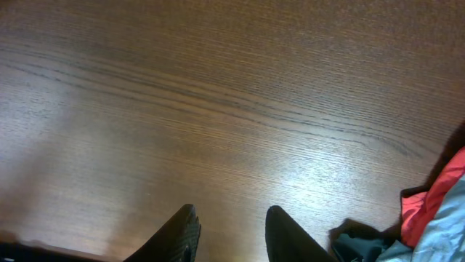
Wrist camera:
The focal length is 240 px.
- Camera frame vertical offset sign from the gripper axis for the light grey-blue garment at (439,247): Down.
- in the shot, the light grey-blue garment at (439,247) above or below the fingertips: Below.
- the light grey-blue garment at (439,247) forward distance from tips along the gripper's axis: 4.5 in.
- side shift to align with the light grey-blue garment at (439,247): 9.3 in to the right.
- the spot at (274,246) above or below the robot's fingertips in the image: Below.
